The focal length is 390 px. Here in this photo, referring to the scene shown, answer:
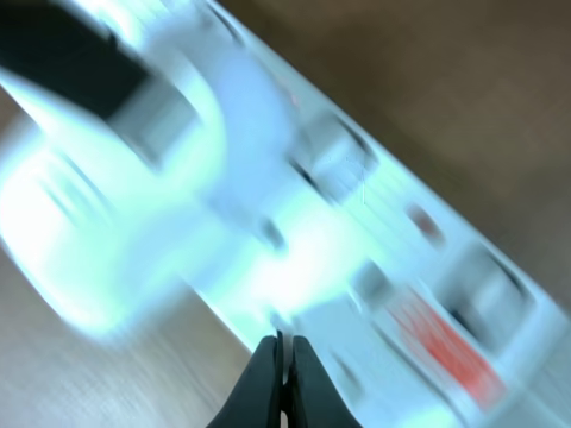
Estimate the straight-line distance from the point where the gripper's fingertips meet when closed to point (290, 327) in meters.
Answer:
0.008

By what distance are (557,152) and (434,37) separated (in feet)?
0.174

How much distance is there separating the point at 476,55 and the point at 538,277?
0.072 m

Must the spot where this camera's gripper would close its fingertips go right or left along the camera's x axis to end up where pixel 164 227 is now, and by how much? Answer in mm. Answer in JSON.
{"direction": "left", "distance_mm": 23}

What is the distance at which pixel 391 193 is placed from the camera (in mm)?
105

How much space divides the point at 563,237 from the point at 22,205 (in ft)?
0.469

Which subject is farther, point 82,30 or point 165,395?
point 165,395

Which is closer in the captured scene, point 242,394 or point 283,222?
point 242,394

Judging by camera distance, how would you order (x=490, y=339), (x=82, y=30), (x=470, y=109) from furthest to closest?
1. (x=470, y=109)
2. (x=490, y=339)
3. (x=82, y=30)

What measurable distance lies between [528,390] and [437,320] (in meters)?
0.028

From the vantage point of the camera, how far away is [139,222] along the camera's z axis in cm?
7.4

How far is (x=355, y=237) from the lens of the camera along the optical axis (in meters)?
0.101

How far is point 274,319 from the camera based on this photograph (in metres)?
0.102

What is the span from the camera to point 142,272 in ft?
0.257

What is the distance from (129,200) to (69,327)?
0.091 metres

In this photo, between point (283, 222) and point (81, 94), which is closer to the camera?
point (81, 94)

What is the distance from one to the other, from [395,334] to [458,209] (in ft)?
0.157

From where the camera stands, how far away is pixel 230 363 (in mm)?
128

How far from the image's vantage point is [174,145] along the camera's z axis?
0.073 m

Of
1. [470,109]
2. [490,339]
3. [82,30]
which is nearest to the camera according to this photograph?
[82,30]

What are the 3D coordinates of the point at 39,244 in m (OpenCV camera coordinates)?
(-0.050, 0.006, 0.078)

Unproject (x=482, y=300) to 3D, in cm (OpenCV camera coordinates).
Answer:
(5.0, 2.2, 9.8)

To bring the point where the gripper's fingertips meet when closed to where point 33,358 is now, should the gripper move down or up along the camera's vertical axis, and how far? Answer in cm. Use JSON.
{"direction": "down", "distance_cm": 1.8}

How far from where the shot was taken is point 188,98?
0.242ft

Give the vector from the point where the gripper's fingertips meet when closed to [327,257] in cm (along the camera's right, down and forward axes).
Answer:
(1.1, -2.3, 0.5)

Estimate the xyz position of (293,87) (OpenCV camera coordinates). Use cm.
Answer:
(0.2, -3.8, 11.4)

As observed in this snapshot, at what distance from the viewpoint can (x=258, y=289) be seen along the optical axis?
0.102 meters
